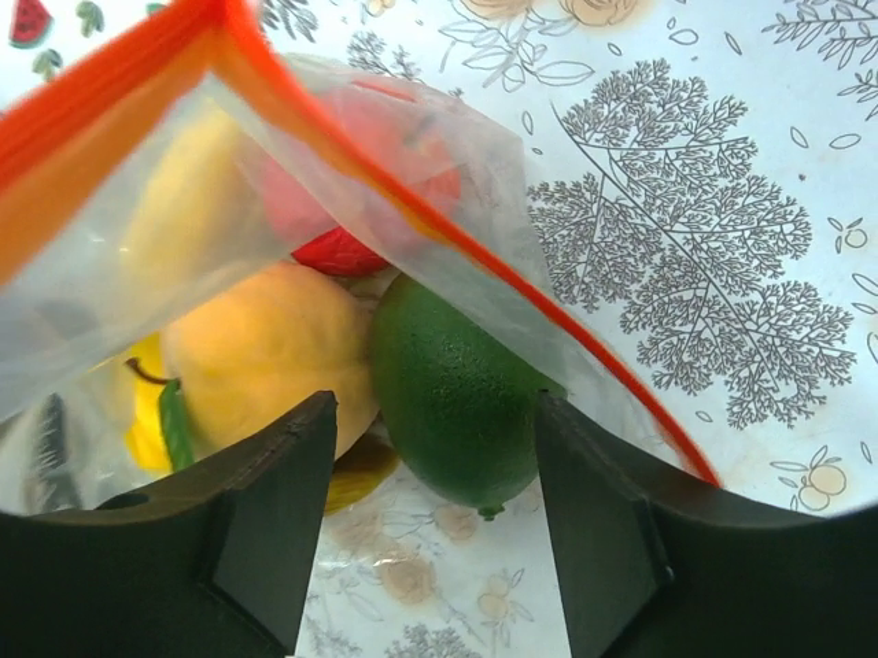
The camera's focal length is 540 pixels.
**How much reach is still needed along the approach axis to get level with the green lime located at 453,384?**
Still 1.3 centimeters.

**how far left-right is the green lime located at 453,384 relative to the hand**
Should be 0.6 centimeters to the right.

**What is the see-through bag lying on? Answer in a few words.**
A white surface with plant drawings

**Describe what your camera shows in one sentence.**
A gripper is reaching towards a clear bag with an orange-red edge that holds colourful fruit- or vegetable-like items, including a dark green one and a yellow-orange one, on a white surface with printed plants.

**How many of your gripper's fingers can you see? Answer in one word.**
Two

